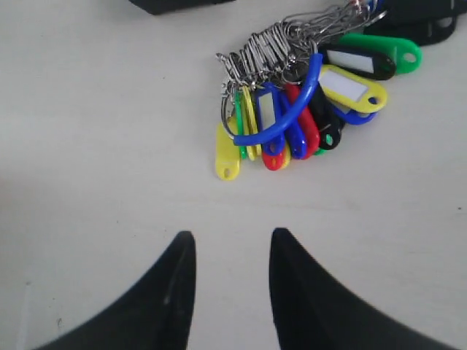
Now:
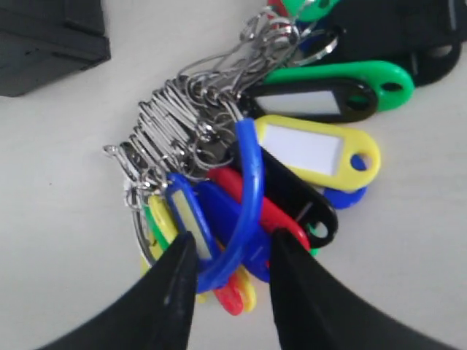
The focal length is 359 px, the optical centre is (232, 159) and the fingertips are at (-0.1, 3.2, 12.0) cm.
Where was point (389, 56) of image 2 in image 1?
[415, 21]
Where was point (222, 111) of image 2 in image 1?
[305, 52]
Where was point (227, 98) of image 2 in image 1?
[312, 38]
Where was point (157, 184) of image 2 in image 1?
[248, 85]
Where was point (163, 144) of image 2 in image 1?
[258, 62]
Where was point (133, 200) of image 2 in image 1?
[227, 90]
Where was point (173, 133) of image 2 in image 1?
[267, 56]
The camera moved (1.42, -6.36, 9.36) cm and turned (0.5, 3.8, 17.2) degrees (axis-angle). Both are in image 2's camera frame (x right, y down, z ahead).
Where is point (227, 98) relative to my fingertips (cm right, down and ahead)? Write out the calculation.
Match in image 1: (312, 38)
Lens distortion: small
Corrected for the turn = (312, 38) rotated by (-0.5, -3.8, -17.2) degrees = (249, 28)
Disparity in y = 28 - 98 = -70 px
Pixels from centre = 28 - 159 = -131 px
Depth = (focal length · move down - pixels from centre · move ahead) / disparity = (359 · (-6.36) - (-131) · 9.36) / (-70) = (-2283.24 - (-1226.16)) / (-70) = -1057.08 / (-70) = 15.1 cm
Right of the camera = (x - centre x) · depth / focal length = (227 - 232) · 15.1 / 359 = -0.2 cm
Down from the camera = (y - centre y) · depth / focal length = (98 - 159) · 15.1 / 359 = -2.6 cm
From the fingertips = (right, down, depth) - fingertips = (-0.2, -2.6, 15.1) - (-0.1, 3.2, 12.0) = (-0.1, -5.8, 3.1) cm
If I closed now, would that point be between the fingertips? no
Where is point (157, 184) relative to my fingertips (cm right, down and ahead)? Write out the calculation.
Match in image 1: (248, 85)
Lens distortion: small
Corrected for the turn = (248, 85) rotated by (-0.5, -3.8, -17.2) degrees = (202, 90)
Disparity in y = 90 - 184 = -94 px
Pixels from centre = 90 - 159 = -69 px
Depth = (focal length · move down - pixels from centre · move ahead) / disparity = (359 · (-6.36) - (-69) · 9.36) / (-94) = (-2283.24 - (-645.84)) / (-94) = -1637.4 / (-94) = 17.4 cm
Right of the camera = (x - centre x) · depth / focal length = (157 - 232) · 17.4 / 359 = -3.6 cm
Down from the camera = (y - centre y) · depth / focal length = (184 - 159) · 17.4 / 359 = 1.2 cm
From the fingertips = (right, down, depth) - fingertips = (-3.6, 1.2, 17.4) - (-0.1, 3.2, 12.0) = (-3.5, -2.0, 5.4) cm
If I closed now, would that point be between the fingertips? no
